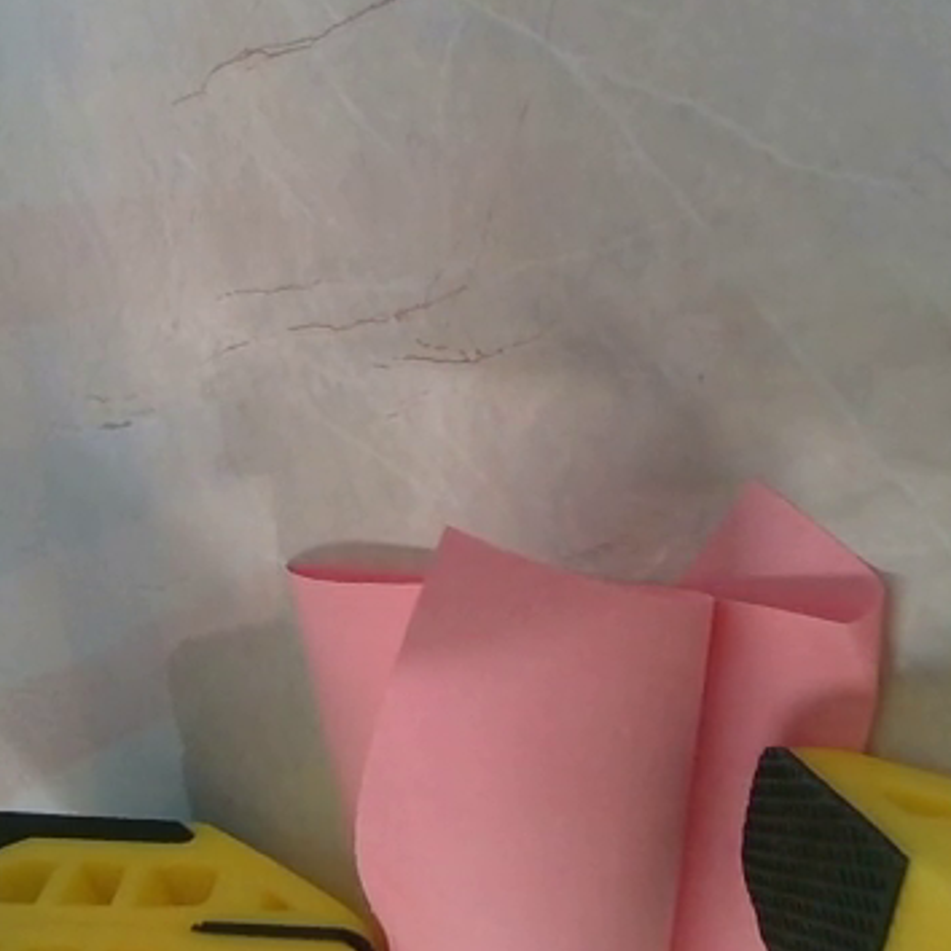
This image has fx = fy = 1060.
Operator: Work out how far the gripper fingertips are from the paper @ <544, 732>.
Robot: about 21 mm
